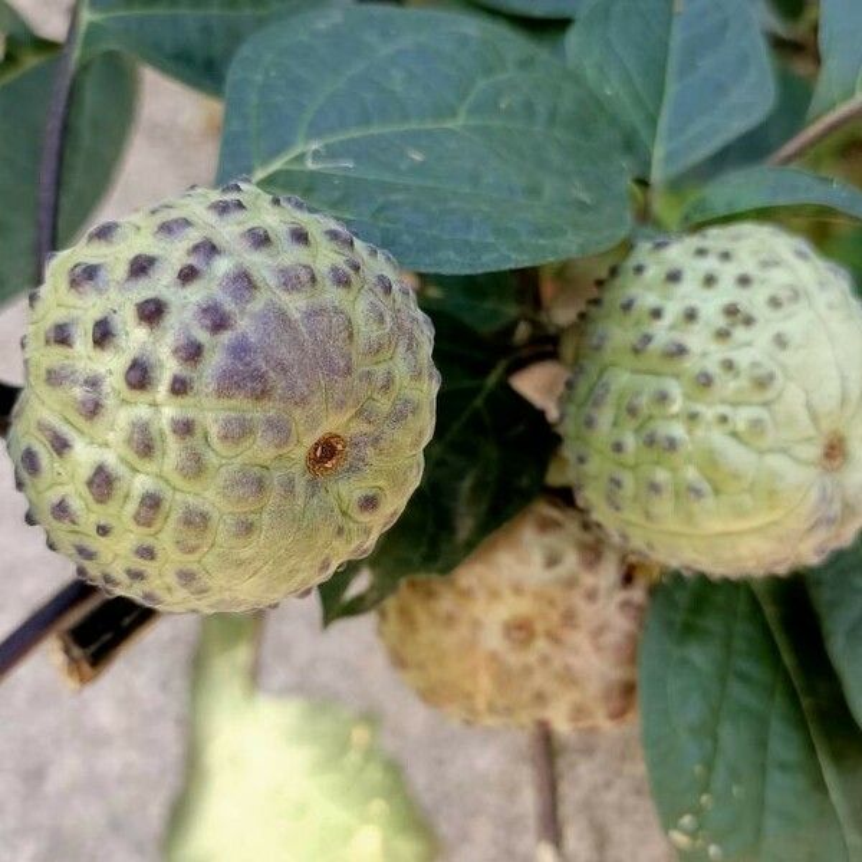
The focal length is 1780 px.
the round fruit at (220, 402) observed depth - 0.131m
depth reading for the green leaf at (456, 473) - 0.178m
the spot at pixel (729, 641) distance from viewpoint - 0.183m
